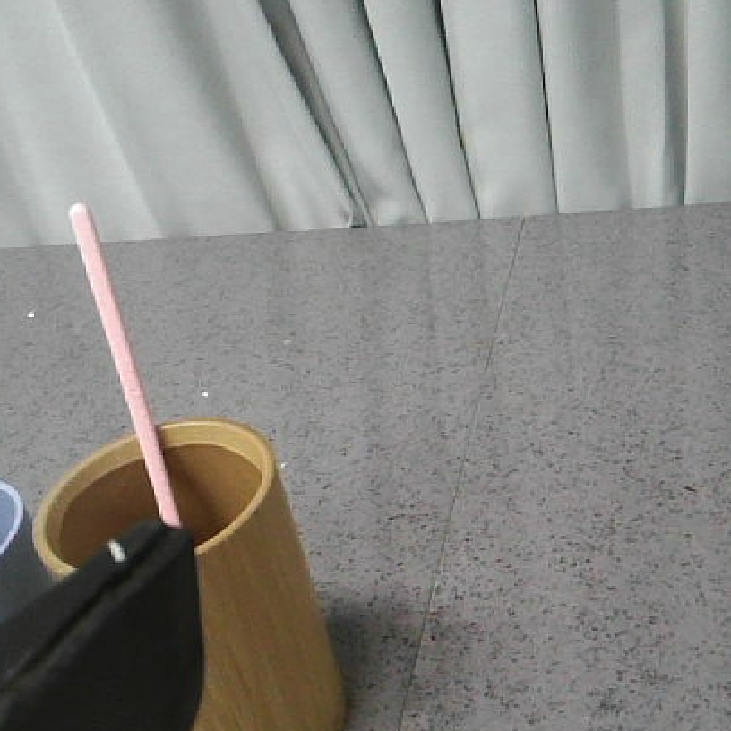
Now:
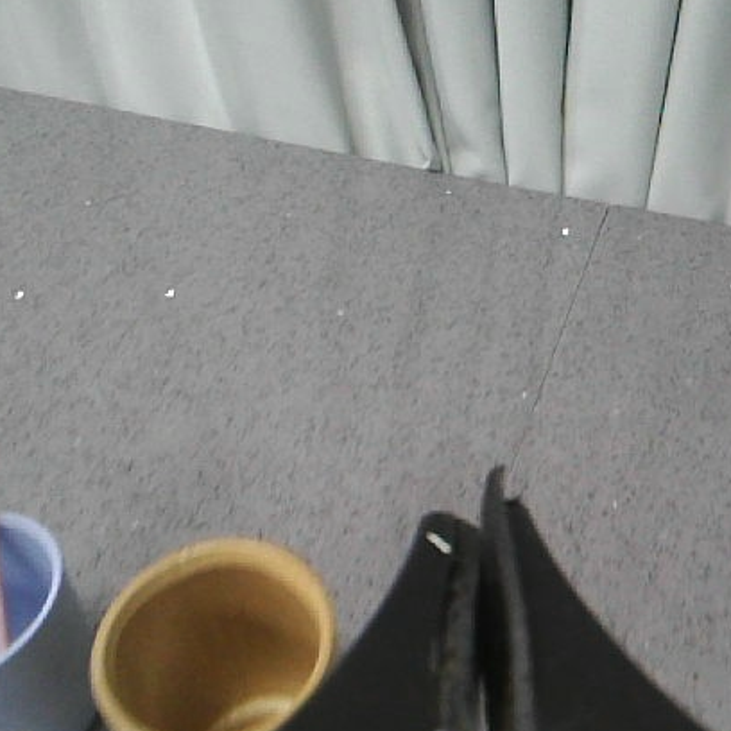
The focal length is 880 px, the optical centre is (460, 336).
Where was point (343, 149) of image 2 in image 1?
[270, 229]
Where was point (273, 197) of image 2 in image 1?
[209, 275]
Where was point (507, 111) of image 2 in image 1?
[411, 150]
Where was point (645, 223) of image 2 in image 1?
[560, 222]
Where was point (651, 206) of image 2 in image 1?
[562, 208]
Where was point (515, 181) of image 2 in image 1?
[434, 217]
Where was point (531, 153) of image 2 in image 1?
[441, 185]
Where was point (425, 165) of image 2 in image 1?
[349, 223]
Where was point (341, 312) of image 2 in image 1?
[287, 341]
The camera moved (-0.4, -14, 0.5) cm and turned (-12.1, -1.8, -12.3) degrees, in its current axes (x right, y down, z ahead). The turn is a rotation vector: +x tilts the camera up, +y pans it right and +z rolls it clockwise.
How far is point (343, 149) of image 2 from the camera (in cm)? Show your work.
Same point in image 1: (270, 229)
Lens distortion: small
Without the rotation = (270, 229) rotated by (12.1, 1.8, 12.3) degrees = (338, -3)
Shift in y = -3 - 149 = -152 px
Pixels from centre = -3 - 336 = -339 px
Depth = (focal length * move down - pixels from centre * move ahead) / shift = (880 * (-14) - (-339) * 0.5) / (-152) = (-12320 - (-169.5)) / (-152) = -12150.5 / (-152) = 79.9 cm
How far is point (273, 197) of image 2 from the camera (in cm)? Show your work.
Same point in image 1: (209, 275)
Lens distortion: small
Without the rotation = (209, 275) rotated by (12.1, 1.8, 12.3) degrees = (268, 33)
Shift in y = 33 - 197 = -164 px
Pixels from centre = 33 - 336 = -303 px
Depth = (focal length * move down - pixels from centre * move ahead) / shift = (880 * (-14) - (-303) * 0.5) / (-164) = (-12320 - (-151.5)) / (-164) = -12168.5 / (-164) = 74.2 cm
